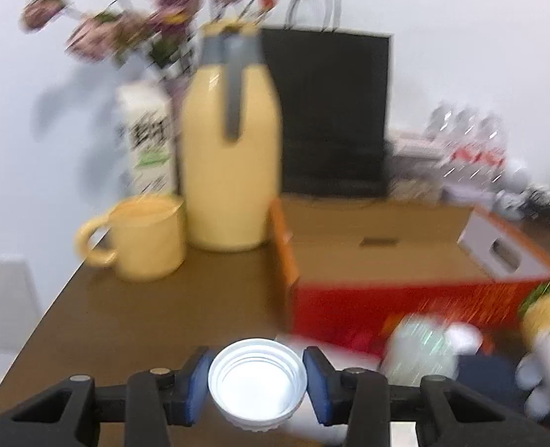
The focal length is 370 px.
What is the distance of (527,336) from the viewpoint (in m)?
0.26

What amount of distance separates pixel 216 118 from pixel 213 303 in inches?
8.81

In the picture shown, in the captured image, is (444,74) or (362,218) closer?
(362,218)

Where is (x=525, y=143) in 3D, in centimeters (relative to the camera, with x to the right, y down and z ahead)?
(59.9, -20.9, 72.1)

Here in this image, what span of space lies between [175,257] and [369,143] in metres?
0.37

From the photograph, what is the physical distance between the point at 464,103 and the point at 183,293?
67.9cm

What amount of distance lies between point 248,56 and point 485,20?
22.38 inches

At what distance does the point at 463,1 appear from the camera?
601 millimetres

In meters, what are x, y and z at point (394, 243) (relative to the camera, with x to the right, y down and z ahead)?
(0.182, 0.027, 0.542)

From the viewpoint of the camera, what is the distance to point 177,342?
327mm

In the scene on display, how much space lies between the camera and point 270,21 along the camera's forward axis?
0.62m

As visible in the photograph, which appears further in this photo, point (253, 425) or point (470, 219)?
point (470, 219)

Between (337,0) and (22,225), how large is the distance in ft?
2.81

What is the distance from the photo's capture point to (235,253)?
0.50 m

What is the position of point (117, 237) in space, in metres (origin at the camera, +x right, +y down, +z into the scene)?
(-0.188, 0.014, 0.413)

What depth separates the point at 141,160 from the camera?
535mm

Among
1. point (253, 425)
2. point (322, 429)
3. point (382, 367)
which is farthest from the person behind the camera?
point (382, 367)

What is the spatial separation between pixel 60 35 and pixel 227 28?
44.5cm

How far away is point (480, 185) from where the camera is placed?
27.75 inches

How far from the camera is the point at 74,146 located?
2.258 ft

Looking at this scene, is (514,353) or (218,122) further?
(218,122)

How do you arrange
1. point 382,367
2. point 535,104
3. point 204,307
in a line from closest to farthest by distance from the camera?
point 382,367 < point 204,307 < point 535,104

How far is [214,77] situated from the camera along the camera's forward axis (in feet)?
1.43
